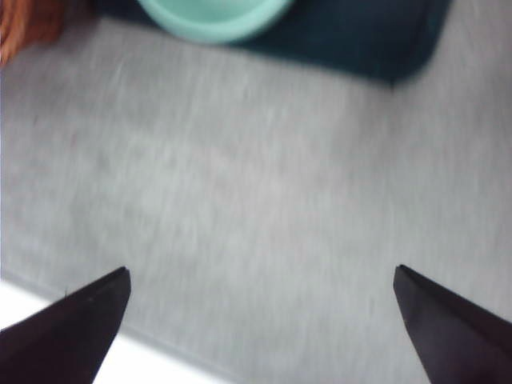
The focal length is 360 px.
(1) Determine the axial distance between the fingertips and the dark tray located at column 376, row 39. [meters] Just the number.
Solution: 0.157
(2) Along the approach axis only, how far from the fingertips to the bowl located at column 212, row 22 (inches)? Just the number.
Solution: 5.7
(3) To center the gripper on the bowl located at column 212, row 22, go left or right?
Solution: left
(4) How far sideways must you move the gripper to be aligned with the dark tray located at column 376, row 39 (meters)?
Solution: right 0.075
